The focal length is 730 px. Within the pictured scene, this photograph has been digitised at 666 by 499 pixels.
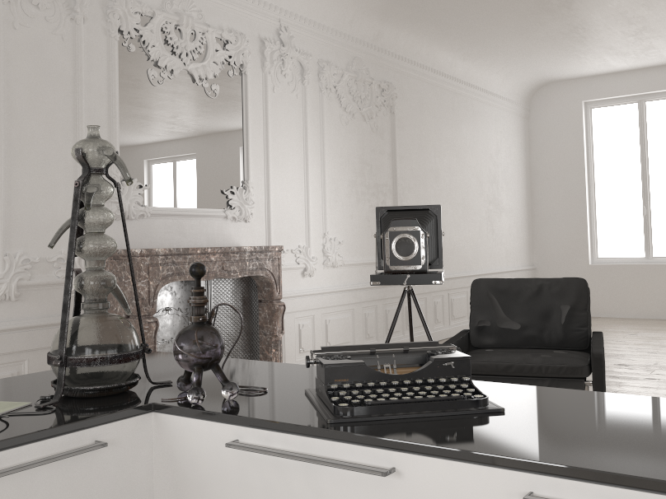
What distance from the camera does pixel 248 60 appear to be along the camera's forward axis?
20.7ft

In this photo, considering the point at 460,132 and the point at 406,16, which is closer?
the point at 406,16

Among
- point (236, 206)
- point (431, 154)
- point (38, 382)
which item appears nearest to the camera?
point (38, 382)

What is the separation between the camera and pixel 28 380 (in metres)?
1.98

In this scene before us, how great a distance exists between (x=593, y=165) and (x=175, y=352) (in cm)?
1115

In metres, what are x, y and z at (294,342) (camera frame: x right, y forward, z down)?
(-0.36, 6.82, 0.86)

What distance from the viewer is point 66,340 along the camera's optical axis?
5.50ft

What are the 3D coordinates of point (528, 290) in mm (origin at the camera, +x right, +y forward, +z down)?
(1375, 5160, 285)

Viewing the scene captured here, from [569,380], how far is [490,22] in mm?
5464

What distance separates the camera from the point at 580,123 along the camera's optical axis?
11.7m

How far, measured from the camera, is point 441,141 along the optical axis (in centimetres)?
946

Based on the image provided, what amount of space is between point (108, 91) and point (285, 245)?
89.7 inches

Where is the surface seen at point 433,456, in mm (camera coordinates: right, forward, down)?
(170, 1257, 351)

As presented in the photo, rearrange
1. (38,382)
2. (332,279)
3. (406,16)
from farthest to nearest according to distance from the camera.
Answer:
1. (406,16)
2. (332,279)
3. (38,382)

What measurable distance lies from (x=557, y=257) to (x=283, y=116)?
6762mm

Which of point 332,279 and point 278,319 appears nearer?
point 278,319

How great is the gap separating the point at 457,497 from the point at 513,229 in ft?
34.7

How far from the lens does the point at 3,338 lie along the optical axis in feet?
14.6

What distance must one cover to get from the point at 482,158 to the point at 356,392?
9413 mm

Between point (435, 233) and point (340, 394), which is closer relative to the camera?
point (340, 394)

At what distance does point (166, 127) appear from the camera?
557 cm

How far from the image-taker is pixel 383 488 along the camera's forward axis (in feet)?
4.29

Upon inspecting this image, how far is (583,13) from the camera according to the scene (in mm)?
8270
